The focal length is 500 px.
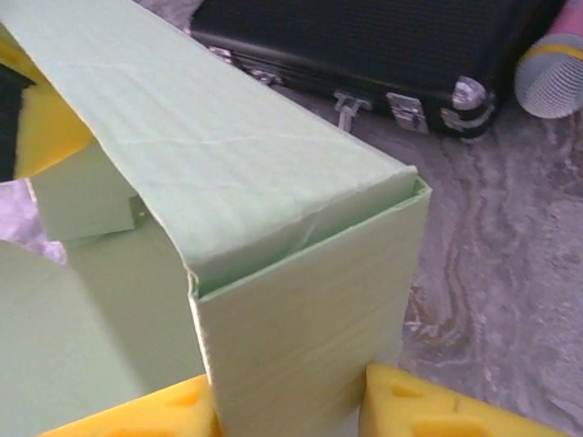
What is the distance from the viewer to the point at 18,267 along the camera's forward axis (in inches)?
8.16

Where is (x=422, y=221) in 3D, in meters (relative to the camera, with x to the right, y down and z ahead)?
(0.020, 0.000, 0.077)

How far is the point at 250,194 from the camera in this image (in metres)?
0.067

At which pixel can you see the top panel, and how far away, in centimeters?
(198, 143), 7.8 centimeters

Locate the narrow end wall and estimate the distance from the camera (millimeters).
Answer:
(306, 333), 74 millimeters

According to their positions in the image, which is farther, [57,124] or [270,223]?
[57,124]

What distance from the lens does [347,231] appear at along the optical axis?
0.069 m

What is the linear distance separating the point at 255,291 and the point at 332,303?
0.051 ft

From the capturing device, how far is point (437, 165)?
37.1 centimetres

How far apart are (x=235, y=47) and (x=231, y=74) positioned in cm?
36.3

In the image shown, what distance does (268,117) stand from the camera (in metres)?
0.084

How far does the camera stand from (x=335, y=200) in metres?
0.067

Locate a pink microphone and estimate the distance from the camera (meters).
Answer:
[565, 48], 0.314 meters

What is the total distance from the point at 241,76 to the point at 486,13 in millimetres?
297

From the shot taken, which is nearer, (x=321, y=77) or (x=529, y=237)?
(x=529, y=237)

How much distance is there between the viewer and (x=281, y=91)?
468mm

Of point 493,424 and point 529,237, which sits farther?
point 529,237

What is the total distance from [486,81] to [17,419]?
12.13 inches

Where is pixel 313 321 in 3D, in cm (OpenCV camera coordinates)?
(0.3, 1.5, 7.3)

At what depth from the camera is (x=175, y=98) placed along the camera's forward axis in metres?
0.090
